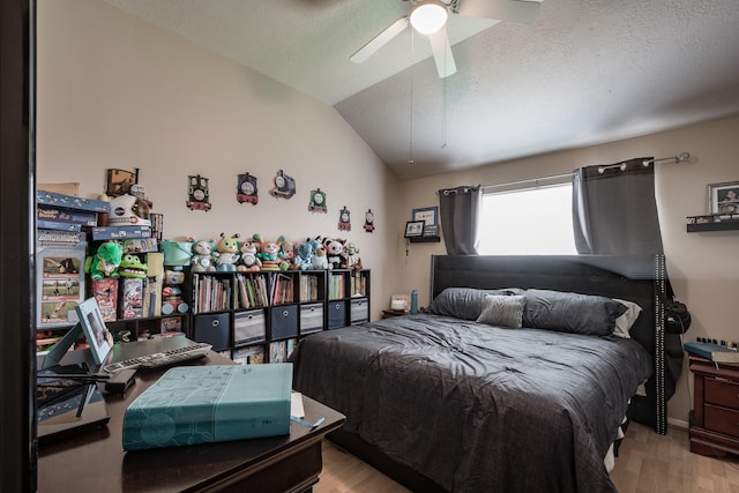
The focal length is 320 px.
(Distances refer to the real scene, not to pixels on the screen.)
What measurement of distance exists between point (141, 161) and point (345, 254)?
193cm

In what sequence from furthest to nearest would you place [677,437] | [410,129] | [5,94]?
1. [410,129]
2. [677,437]
3. [5,94]

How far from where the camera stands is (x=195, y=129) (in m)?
2.49

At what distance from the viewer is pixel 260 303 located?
2711 millimetres

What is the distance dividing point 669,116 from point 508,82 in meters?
1.22

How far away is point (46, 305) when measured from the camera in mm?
1713

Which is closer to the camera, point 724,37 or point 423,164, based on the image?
point 724,37

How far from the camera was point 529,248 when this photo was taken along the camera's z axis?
330 cm

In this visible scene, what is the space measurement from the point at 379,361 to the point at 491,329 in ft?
3.86

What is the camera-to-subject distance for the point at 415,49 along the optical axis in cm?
247

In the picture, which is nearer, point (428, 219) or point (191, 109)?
point (191, 109)

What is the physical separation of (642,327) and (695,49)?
192 cm

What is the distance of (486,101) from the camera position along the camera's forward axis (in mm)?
2799

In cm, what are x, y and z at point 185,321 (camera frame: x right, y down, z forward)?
(-131, 53, 229)

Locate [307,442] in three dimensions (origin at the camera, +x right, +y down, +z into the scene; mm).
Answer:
(-129, 411, 677)

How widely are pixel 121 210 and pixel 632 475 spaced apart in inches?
136

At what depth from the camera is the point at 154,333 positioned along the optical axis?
2.20 meters

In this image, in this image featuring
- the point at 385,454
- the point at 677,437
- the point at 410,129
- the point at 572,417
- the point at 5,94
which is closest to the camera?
the point at 5,94

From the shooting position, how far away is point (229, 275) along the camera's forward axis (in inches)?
102

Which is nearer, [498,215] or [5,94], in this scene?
[5,94]

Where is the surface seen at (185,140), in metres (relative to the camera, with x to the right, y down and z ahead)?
(-1.39, -0.80, 2.43)

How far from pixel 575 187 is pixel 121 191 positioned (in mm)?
3609

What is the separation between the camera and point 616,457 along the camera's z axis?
2047 mm
